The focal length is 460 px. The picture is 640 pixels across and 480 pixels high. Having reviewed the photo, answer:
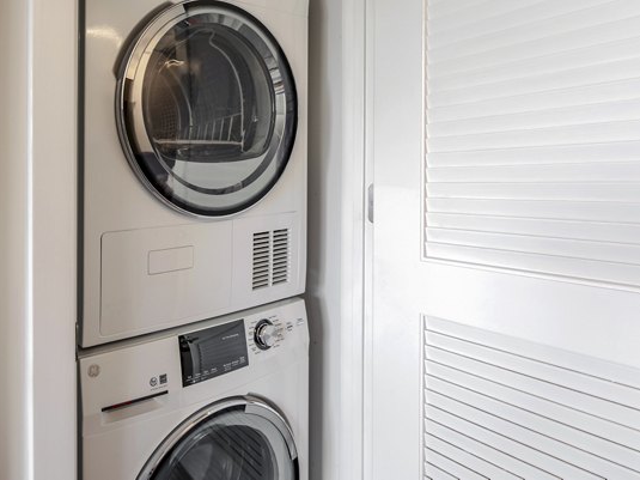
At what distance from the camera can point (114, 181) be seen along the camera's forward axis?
1051 millimetres

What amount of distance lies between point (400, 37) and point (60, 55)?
821 mm

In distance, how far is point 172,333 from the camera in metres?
1.19

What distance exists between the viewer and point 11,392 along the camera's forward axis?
0.90 m

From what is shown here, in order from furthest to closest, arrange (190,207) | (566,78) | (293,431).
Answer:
1. (293,431)
2. (190,207)
3. (566,78)

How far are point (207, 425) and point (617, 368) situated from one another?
977 mm

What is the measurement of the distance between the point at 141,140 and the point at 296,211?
1.73ft

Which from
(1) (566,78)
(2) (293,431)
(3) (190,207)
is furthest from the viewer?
(2) (293,431)

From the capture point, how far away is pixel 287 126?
54.3 inches

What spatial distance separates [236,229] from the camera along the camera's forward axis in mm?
1287

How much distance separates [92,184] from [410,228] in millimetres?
787

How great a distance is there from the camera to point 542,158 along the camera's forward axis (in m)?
0.97

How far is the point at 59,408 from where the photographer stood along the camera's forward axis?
0.93 metres

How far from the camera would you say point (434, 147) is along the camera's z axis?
3.84ft

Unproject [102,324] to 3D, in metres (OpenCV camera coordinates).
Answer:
(-0.50, 0.20, 1.06)

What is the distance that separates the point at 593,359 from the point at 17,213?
117 centimetres

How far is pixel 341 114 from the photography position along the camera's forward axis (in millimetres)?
1467

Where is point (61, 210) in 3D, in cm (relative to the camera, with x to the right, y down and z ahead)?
(-52, -6, 91)

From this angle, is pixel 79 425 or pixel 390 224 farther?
pixel 390 224

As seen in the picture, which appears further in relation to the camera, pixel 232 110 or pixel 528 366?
pixel 232 110

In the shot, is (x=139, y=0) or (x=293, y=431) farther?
(x=293, y=431)

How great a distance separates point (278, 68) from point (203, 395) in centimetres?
94

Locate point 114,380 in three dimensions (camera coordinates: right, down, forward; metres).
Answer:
(-0.48, 0.32, 1.06)
